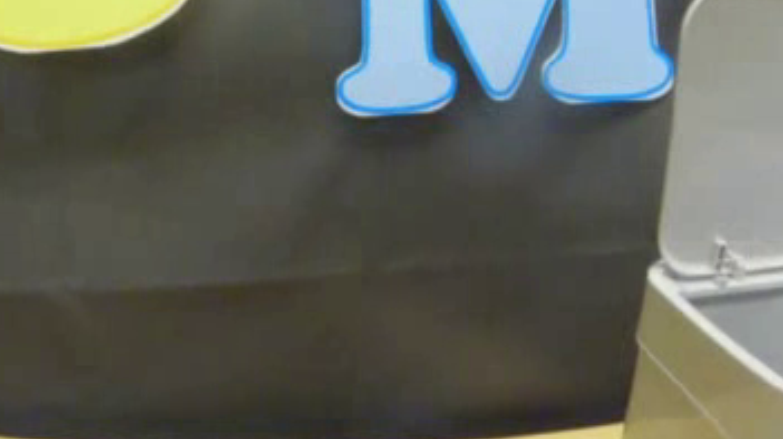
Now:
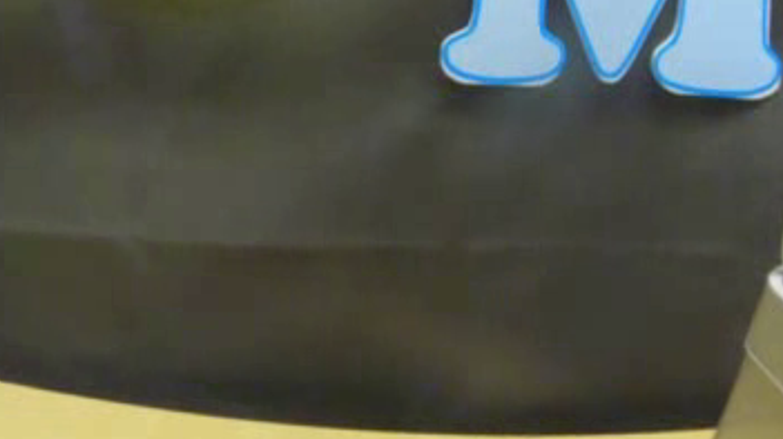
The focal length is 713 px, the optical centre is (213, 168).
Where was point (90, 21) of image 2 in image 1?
[8, 83]
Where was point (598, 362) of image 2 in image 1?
[530, 365]
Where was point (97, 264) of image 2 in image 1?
[36, 315]
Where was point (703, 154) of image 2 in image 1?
[606, 157]
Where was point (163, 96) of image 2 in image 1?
[80, 153]
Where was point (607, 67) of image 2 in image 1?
[498, 86]
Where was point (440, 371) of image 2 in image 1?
[375, 388]
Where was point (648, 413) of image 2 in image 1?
[569, 411]
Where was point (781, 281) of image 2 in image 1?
[662, 274]
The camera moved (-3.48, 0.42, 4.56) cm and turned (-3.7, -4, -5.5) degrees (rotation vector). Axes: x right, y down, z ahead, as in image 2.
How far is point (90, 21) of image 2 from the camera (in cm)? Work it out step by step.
Match in image 1: (8, 83)
Lens distortion: too large to triangulate
Depth by eye ≈ 71.2 cm
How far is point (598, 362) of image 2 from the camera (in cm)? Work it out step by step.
Match in image 1: (530, 365)
Lens distortion: too large to triangulate
Depth by eye ≈ 70.8 cm
